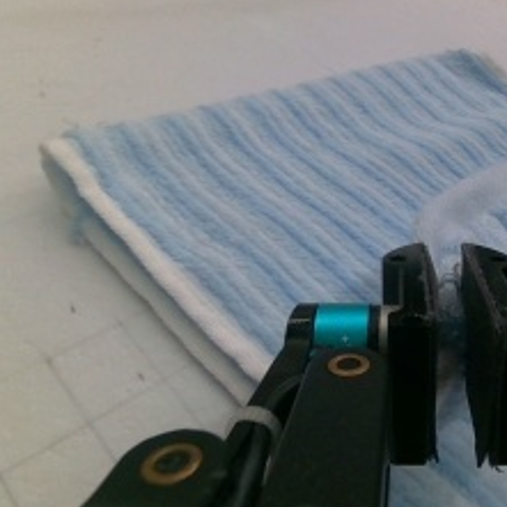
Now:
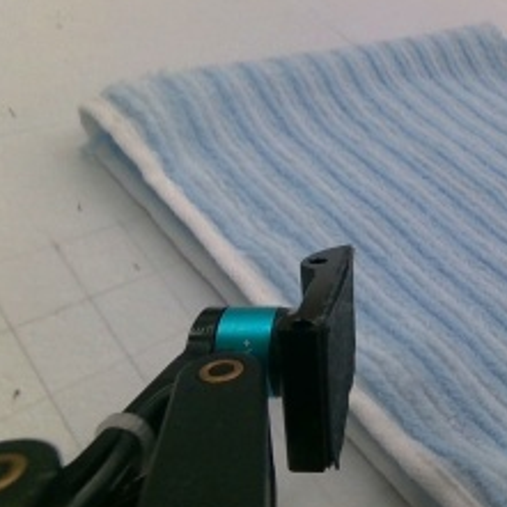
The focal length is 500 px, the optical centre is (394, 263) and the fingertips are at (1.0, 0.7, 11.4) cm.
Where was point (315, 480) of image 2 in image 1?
out of view
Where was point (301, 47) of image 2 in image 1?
[282, 82]
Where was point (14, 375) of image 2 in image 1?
out of view
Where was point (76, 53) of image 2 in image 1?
[62, 124]
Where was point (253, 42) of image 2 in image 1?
[237, 83]
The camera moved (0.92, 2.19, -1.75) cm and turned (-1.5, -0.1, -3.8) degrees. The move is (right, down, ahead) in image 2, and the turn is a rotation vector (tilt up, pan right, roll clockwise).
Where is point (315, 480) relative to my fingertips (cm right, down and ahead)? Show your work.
Match in image 1: out of view, so can't triangulate
Depth ≈ 12.9 cm
Right of the camera = (x - centre x) · depth / focal length = (315 - 394) · 12.9 / 500 = -2.0 cm
Down from the camera = (y - centre y) · depth / focal length = (480 - 263) · 12.9 / 500 = 5.6 cm
Offset = (right, down, depth) - fingertips = (-2.0, 5.6, 12.9) - (1.0, 0.7, 11.4) = (-3.0, 4.9, 1.5) cm
Would the fingertips close on that exact spot? no
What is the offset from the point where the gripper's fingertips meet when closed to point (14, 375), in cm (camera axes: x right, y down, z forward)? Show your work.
Match in image 1: out of view, so can't triangulate
Depth ≈ 12.4 cm
Right of the camera = (x - centre x) · depth / focal length = (14 - 394) · 12.4 / 500 = -9.4 cm
Down from the camera = (y - centre y) · depth / focal length = (375 - 263) · 12.4 / 500 = 2.8 cm
Offset = (right, down, depth) - fingertips = (-9.4, 2.8, 12.4) - (1.0, 0.7, 11.4) = (-10.4, 2.1, 1.0) cm
Would the fingertips close on that exact spot? no
